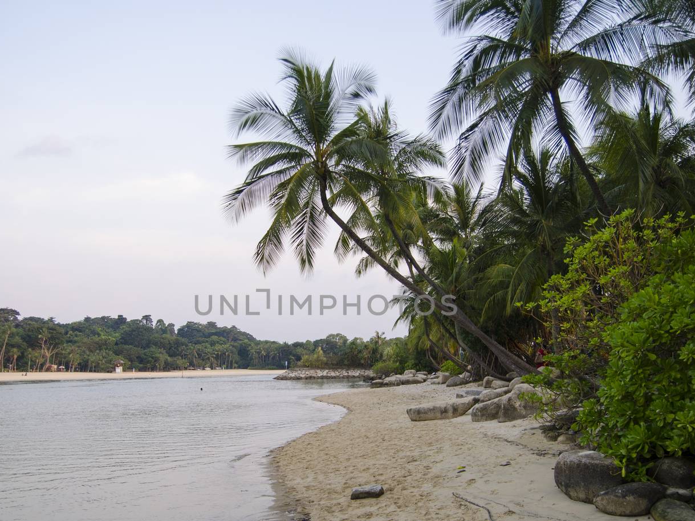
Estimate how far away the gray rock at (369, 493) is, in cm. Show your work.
Endpoints: (350, 493), (384, 490)
True size: about 37.8 cm
Size in the image = sqrt((384 - 350)^2 + (493 - 490)^2) = 34 px
Focal length: about 520 px
Distance from the camera = focal length * true size / size in the image = 520 * 37.8 / 34 = 578.1 cm
